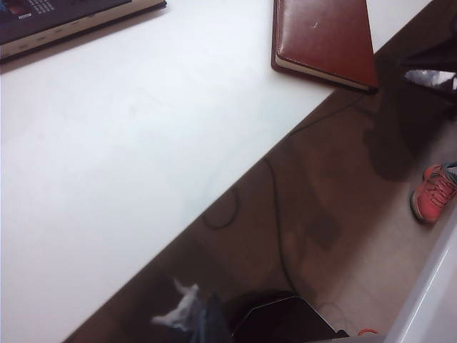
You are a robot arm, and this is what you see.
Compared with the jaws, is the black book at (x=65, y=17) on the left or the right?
left

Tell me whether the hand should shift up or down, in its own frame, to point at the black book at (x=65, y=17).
up

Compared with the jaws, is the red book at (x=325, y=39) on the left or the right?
right

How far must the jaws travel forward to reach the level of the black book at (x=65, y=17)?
29.7 cm

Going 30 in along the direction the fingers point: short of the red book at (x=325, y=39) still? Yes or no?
no

